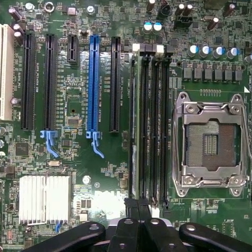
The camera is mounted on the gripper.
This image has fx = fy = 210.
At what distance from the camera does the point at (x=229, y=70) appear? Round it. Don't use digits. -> Twenty-one centimetres.
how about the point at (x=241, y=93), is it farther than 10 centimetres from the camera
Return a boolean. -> True
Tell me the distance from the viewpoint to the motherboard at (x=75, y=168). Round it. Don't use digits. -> Twenty centimetres.
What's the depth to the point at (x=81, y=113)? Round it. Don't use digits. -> Twenty centimetres.
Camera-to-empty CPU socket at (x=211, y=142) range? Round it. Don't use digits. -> Twenty-one centimetres.
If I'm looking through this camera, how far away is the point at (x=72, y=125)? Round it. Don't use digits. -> Twenty centimetres.
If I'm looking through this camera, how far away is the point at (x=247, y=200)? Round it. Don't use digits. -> Twenty-one centimetres.
